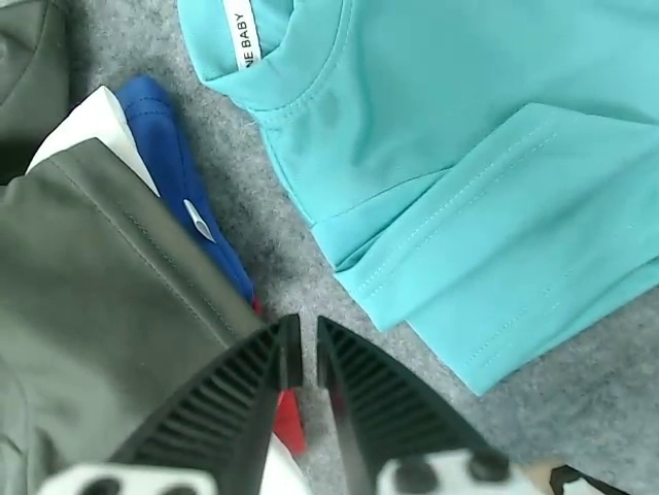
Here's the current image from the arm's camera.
The distance from the spot at (214,298) to the olive shirt at (93,268) is 4.3 cm.
In this image, the depth of the olive shirt at (93,268) is roughly 16.3 cm.
In camera coordinates, the spot at (214,298) has a depth of 18.0 cm.
The 3D distance between the spot at (639,257) and the spot at (415,254) comes to 9.5 cm.
